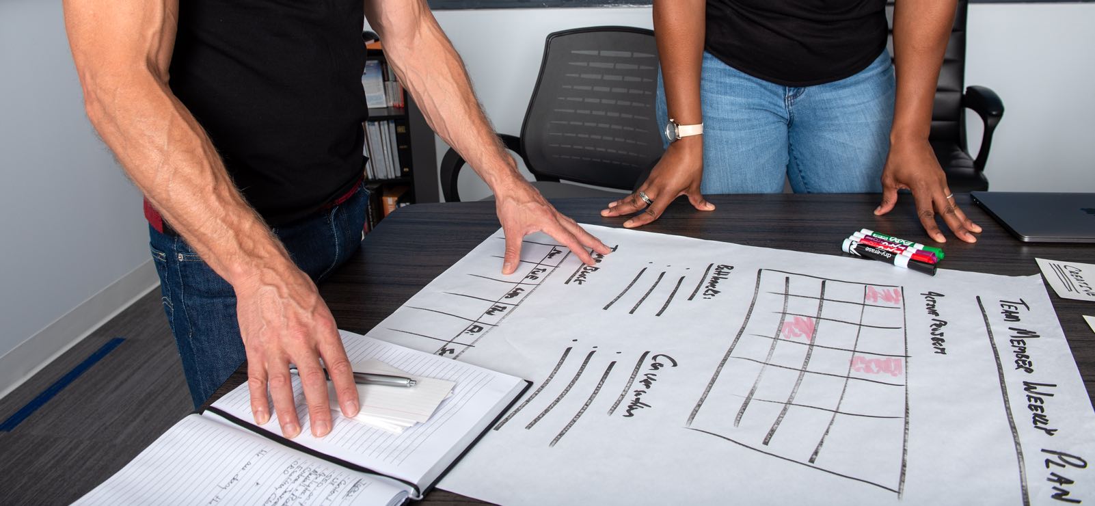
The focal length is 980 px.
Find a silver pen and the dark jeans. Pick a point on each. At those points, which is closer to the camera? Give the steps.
Silver pen: at (371, 378), depth ~ 97.1 cm
Dark jeans: at (217, 297), depth ~ 120.9 cm
Comparison: 97.1 < 120.9
Closer to the camera: silver pen
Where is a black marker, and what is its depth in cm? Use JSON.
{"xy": [887, 256], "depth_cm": 120.2}
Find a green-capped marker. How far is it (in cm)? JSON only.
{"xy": [903, 242], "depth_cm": 122.0}
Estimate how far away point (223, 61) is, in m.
1.140
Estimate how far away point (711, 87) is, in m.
1.576
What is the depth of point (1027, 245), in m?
1.263
